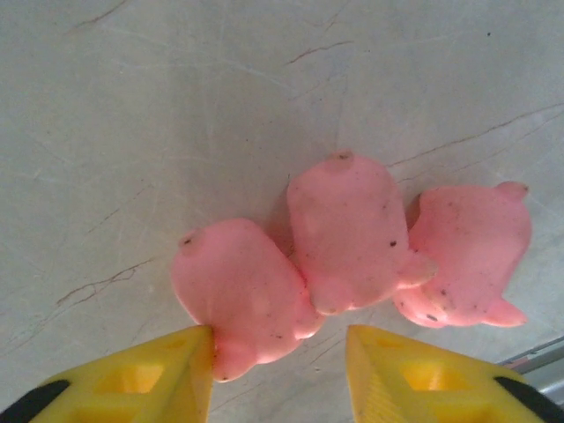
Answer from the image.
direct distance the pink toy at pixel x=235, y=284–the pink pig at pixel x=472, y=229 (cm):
6.5
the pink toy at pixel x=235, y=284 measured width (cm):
3.0
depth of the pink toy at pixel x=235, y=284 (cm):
8.8
